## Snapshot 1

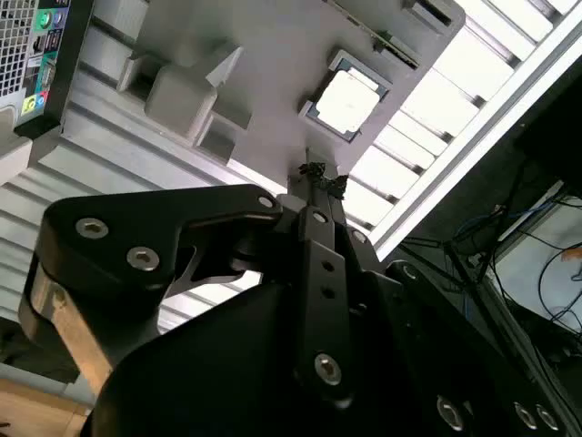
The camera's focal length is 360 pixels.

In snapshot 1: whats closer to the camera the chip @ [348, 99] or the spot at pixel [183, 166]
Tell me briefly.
The chip @ [348, 99] is in front.
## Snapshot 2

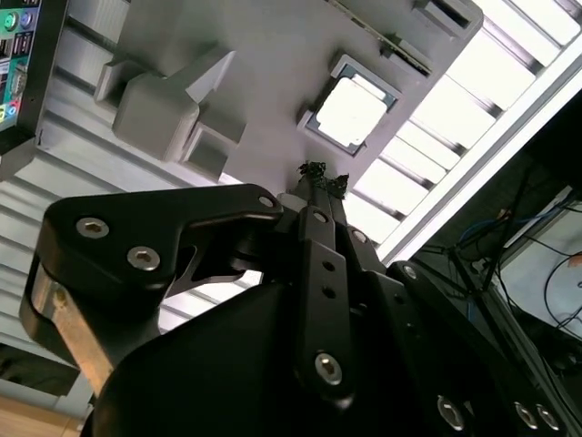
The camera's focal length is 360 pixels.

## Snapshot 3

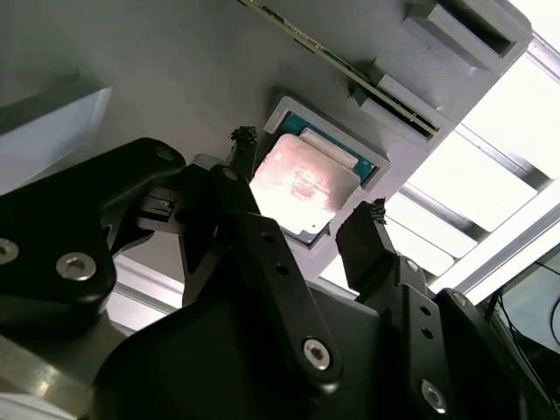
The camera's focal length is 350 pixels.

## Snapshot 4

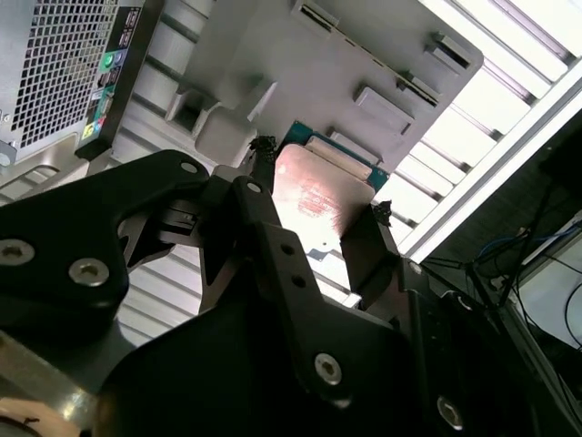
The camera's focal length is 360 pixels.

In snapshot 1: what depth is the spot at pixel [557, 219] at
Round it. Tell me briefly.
The spot at pixel [557, 219] sits about 1.19 m away.
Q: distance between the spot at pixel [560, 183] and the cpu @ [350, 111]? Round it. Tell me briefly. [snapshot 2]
approx 1.23 m
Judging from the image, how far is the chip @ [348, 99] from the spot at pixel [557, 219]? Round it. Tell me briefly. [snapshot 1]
About 1.23 m apart.
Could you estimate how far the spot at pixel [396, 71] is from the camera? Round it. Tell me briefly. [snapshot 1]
Maybe 0.30 m.
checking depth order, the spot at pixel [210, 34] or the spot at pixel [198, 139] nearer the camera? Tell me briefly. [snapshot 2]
That's the spot at pixel [210, 34].
